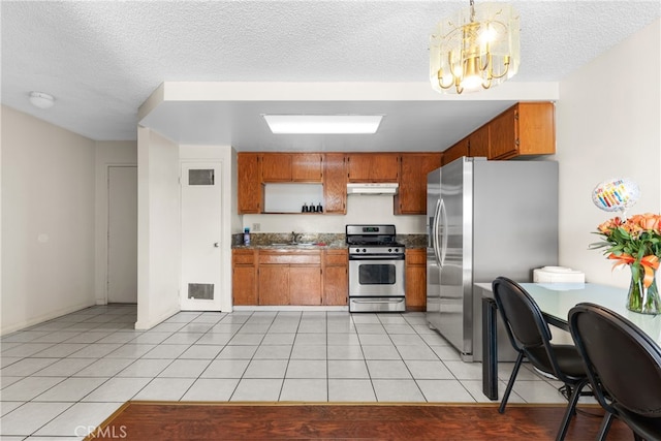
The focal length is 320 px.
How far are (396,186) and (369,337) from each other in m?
2.19

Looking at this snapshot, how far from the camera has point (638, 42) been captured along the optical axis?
6.73 ft

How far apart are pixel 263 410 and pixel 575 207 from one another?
2782 millimetres

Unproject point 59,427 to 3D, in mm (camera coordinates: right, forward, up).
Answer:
(-1584, 1861, -1207)

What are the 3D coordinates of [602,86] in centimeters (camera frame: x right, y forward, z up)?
(198, 232, 98)

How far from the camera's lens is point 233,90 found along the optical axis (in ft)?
9.02

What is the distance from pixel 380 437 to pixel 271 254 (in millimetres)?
2925

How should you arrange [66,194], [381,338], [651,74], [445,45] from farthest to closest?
[66,194] > [381,338] > [651,74] > [445,45]

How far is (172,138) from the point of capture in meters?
4.04

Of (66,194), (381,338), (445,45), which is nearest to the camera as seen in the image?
(445,45)

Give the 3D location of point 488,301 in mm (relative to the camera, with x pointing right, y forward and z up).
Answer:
(1078, 2180, -551)

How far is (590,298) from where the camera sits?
1.83 meters

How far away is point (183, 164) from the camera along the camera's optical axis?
14.3 feet

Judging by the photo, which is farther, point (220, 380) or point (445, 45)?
point (220, 380)

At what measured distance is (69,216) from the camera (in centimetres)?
417

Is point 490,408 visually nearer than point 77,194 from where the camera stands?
Yes

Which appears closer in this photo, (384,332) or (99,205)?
(384,332)

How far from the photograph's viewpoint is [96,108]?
3346mm

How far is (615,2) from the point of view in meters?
1.79

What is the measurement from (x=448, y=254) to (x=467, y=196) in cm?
61

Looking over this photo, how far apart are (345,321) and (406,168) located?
2348 millimetres

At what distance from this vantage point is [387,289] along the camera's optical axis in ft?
14.1

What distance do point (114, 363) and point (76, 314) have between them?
202 centimetres
